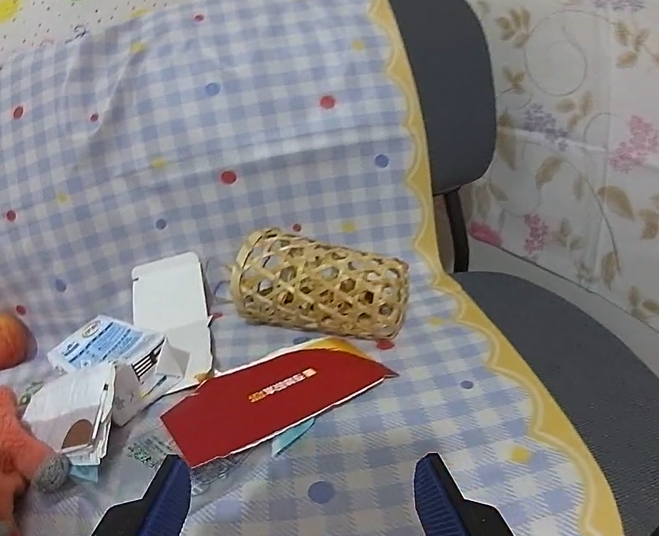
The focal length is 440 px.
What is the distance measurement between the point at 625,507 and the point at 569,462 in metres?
0.05

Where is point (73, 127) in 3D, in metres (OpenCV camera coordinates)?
(-0.254, -0.156, 0.382)

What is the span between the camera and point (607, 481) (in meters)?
0.20

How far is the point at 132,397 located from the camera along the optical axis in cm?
28.0

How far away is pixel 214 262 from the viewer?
0.48 m

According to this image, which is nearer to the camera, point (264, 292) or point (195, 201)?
point (264, 292)

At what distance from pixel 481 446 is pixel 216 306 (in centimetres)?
30.7

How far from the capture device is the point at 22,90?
0.37m

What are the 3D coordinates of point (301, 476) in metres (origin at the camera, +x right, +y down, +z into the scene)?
(-0.016, 0.120, 0.236)

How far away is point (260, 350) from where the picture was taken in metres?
0.37

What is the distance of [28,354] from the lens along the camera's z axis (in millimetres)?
432

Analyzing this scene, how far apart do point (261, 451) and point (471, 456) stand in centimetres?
13.1

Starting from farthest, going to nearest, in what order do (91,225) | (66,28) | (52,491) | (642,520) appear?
1. (66,28)
2. (91,225)
3. (52,491)
4. (642,520)

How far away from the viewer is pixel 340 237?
487 millimetres

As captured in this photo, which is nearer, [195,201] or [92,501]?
[92,501]

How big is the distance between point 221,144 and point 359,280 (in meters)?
0.21

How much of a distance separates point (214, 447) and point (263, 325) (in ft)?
0.56

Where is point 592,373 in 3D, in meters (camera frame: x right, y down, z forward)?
(0.200, 0.070, 0.283)

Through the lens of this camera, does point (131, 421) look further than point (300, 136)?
No

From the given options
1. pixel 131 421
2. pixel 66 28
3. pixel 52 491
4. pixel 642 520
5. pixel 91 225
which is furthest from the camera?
pixel 66 28

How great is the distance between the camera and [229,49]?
16.64 inches

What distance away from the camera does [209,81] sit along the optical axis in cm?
42.1

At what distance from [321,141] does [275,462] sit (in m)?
0.32
